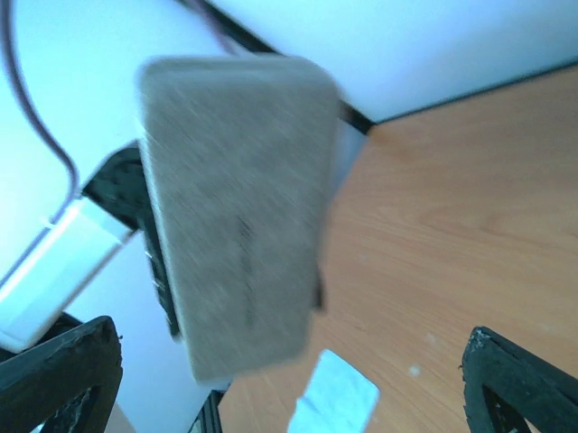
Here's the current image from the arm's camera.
The distance between the camera and the box located at (236, 216) comes out to 136mm.
As far as I can tell, pixel (213, 304) is 164mm from the camera.
Measured point to point, the box located at (236, 216) and pixel (332, 139) are 47mm apart.
From the lens, pixel (278, 380) is about 593mm away.
Pixel (332, 139) lies at roughly 128mm from the camera.
